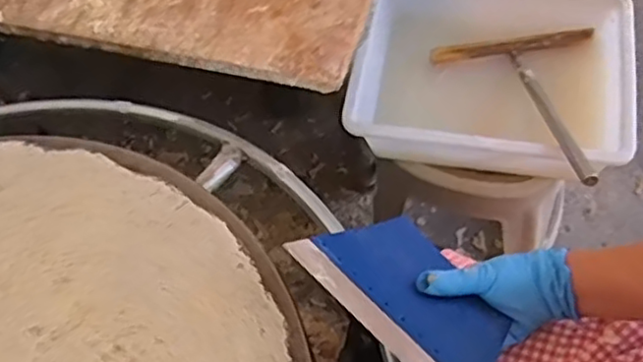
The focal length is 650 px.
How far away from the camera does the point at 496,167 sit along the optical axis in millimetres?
839

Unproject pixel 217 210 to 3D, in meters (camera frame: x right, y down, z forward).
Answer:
(-0.087, 0.026, 0.606)

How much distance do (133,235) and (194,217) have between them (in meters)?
0.05

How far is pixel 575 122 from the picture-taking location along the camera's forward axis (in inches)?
33.88

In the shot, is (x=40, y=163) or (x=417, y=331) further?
(x=40, y=163)

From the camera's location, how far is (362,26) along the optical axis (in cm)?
72.3

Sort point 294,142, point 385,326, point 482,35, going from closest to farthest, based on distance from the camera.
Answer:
point 385,326 < point 482,35 < point 294,142

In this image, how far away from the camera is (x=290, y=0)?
2.420ft

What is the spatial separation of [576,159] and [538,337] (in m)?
0.23

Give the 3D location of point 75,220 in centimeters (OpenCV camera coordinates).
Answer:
(-21.0, 3.5, 62.3)

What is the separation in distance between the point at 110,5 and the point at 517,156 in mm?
493

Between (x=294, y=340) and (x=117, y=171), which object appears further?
(x=117, y=171)

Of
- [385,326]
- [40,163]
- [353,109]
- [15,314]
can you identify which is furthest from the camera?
[353,109]

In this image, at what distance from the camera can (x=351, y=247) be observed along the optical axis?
55.7 centimetres

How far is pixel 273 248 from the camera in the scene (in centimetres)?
123.7

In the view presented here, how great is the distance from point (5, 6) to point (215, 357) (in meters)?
0.48

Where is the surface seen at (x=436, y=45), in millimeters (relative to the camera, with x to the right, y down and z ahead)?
(171, -197, 929)

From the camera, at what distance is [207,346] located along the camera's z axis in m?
0.55

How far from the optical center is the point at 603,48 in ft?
2.82

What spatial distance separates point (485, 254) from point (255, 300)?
69.5cm

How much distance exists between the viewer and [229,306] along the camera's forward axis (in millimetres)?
565

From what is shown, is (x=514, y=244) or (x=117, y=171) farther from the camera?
(x=514, y=244)

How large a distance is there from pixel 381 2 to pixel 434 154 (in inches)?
9.38
